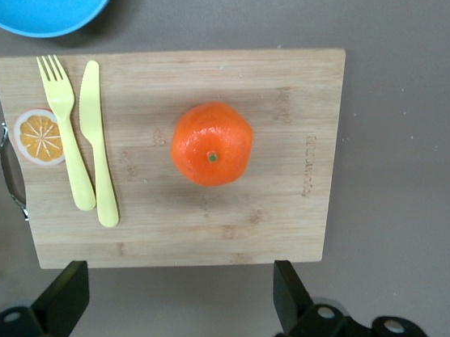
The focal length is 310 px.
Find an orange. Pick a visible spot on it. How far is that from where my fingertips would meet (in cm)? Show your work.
Where the fingertips would meet: at (182, 267), depth ≈ 16.4 cm
Orange: at (210, 147), depth ≈ 26.1 cm
Ahead = object depth - fingertip depth = 26.1 - 16.4 = 9.7 cm
Right of the fingertips ≈ 1.8 cm
Down from the fingertips ≈ -6.4 cm
Total distance = √(ahead² + right² + down²) = √(9.7² + 1.8² + (-6.4)²) = 11.8 cm
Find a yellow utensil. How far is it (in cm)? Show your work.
Position in the image: (90, 111)
Edges: (85, 66), (106, 226)
Apparent size = √((106 - 85)² + (226 - 66)²) = 161 px
Real size ≈ 16.8 cm
Depth = focal length · real size / apparent size = 310 · 16.8 / 161 = 32.3 cm
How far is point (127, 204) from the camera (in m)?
0.338
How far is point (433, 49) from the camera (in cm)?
30.5
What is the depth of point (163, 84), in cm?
29.8
